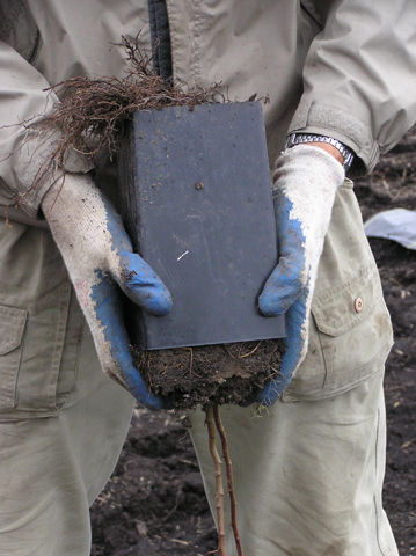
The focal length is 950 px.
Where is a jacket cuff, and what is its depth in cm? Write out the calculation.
Position in the image: (338, 131)
Opposite edges: (298, 107), (378, 158)
Span in pixels = sqrt((378 - 298)^2 + (158 - 107)^2) = 95 px
True span: about 8.4 cm
Depth = focal length * true span / span in pixels = 950 * 8.4 / 95 = 84.0 cm
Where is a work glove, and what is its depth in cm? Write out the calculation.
Position in the image: (298, 249)
Opposite edges: (270, 404), (312, 147)
Span in pixels = sqrt((312 - 270)^2 + (404 - 147)^2) = 260 px
True span: about 22.2 cm
Depth = focal length * true span / span in pixels = 950 * 22.2 / 260 = 81.1 cm
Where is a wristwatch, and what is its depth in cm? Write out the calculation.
Position in the image: (322, 139)
Opposite edges: (290, 134), (354, 155)
Span in pixels = sqrt((354 - 290)^2 + (155 - 134)^2) = 67 px
True span: about 6.0 cm
Depth = focal length * true span / span in pixels = 950 * 6.0 / 67 = 85.1 cm
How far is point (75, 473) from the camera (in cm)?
93.8
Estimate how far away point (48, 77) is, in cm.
85.7
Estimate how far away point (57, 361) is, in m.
0.900
